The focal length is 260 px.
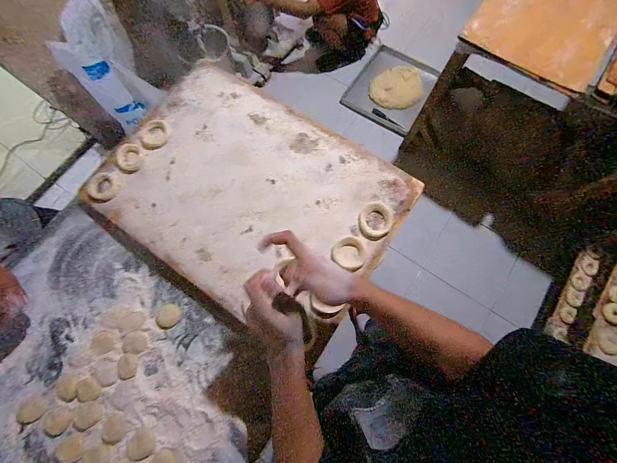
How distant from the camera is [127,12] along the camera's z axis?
1.422m

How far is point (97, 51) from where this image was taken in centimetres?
121.2

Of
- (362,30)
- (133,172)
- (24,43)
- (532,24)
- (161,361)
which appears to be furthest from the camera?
(362,30)

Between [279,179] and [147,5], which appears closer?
[279,179]

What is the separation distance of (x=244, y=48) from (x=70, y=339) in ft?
5.945

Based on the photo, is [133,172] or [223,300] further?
[133,172]

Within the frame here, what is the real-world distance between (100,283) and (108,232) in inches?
4.32

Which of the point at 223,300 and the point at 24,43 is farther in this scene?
the point at 24,43

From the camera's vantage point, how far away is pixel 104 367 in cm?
48.4

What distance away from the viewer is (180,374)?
1.605 feet

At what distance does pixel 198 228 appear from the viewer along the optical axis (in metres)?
0.533

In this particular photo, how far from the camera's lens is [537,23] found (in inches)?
41.64

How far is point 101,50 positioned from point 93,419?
152.3 centimetres

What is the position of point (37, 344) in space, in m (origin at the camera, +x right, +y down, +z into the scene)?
(-0.528, 0.221, 0.509)

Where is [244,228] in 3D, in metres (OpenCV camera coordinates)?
(-0.129, -0.006, 0.524)

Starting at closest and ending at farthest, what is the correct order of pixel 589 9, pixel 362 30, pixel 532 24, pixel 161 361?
pixel 161 361 → pixel 589 9 → pixel 532 24 → pixel 362 30

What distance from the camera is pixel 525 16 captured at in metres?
1.081

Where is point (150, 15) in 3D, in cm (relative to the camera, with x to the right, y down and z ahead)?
(-81.6, -111.5, 135.0)

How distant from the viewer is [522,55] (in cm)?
115.3

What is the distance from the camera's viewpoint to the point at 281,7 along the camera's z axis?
1.616 meters

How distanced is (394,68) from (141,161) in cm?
170.9

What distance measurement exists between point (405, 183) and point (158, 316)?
562 millimetres

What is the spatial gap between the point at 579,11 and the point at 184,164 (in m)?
1.456
